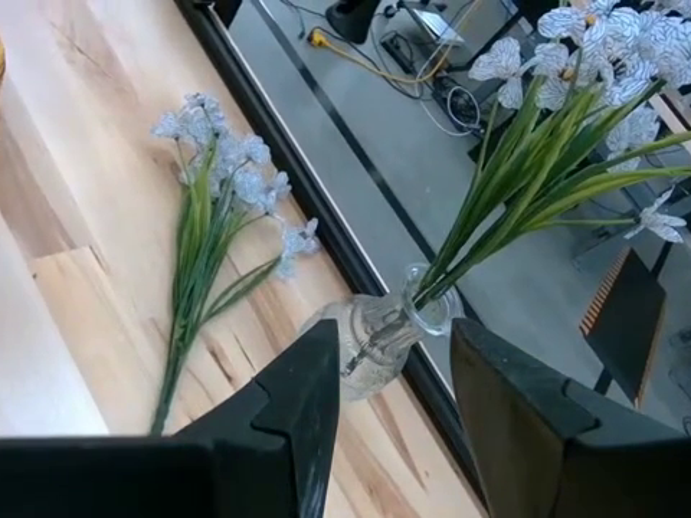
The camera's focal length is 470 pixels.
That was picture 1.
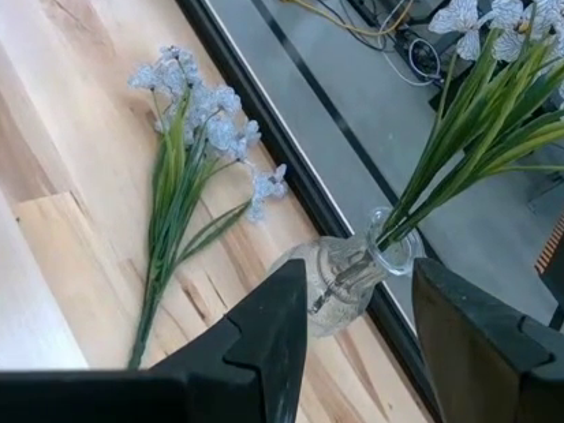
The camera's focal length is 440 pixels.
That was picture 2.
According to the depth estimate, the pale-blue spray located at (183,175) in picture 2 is 36 cm from the camera.
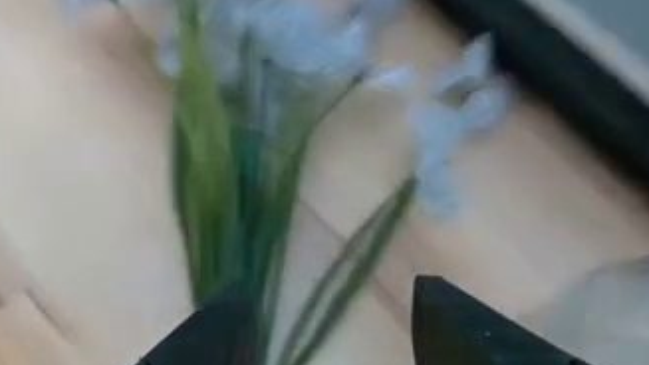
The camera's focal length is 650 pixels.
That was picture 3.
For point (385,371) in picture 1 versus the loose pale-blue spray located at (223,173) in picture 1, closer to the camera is point (385,371) in picture 1.
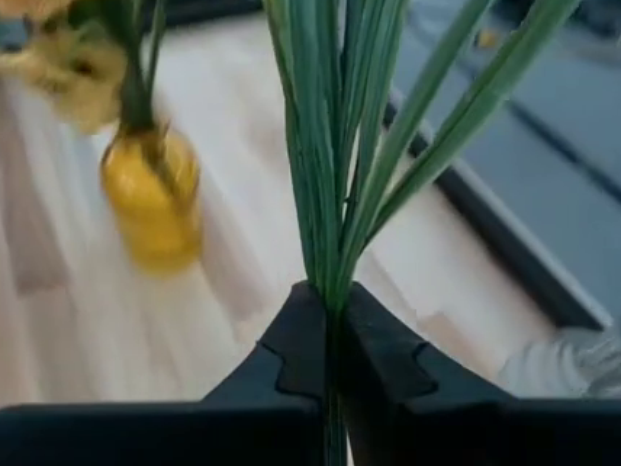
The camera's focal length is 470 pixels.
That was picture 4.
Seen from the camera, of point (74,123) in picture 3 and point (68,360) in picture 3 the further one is point (74,123) in picture 3.
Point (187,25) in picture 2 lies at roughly 48 cm from the camera.
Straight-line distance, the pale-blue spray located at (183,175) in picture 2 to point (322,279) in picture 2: 14 cm.
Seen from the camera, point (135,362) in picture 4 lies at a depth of 32 cm.
